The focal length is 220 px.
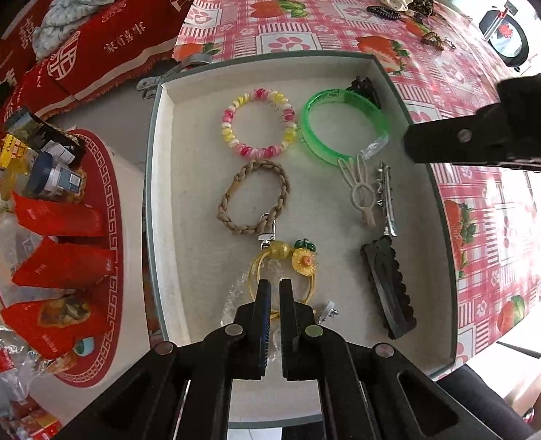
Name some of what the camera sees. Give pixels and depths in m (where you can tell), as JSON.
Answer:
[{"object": "pink-yellow beaded bracelet", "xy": [227, 117]}, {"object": "round red-rimmed box", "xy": [106, 205], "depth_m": 0.392}, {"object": "yellow pineapple charm", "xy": [304, 261], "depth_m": 0.145}, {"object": "green bangle", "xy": [312, 145]}, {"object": "black scalloped clip", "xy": [387, 285], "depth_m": 0.146}, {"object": "braided tan bracelet", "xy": [285, 187]}]

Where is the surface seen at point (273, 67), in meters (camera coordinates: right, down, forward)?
(0.002, -0.140, 0.173)

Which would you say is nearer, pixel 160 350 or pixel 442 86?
pixel 160 350

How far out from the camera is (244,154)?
16.8 centimetres

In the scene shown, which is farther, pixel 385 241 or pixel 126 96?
pixel 126 96

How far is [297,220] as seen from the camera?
0.161 metres

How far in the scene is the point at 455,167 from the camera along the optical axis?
17.0 centimetres

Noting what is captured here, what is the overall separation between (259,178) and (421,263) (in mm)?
147

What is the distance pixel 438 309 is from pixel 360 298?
7.2 cm

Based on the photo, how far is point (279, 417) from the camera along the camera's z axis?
0.371ft

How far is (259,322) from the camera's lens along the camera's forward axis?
0.277 ft

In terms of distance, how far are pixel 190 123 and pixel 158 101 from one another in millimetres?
38

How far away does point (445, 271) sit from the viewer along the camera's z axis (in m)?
0.128

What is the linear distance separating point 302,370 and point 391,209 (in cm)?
13.6

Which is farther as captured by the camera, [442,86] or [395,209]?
[442,86]

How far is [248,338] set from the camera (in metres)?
0.076

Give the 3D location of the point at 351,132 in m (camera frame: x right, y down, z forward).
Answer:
(0.068, -0.076, 0.173)

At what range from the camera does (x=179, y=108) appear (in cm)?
18.8
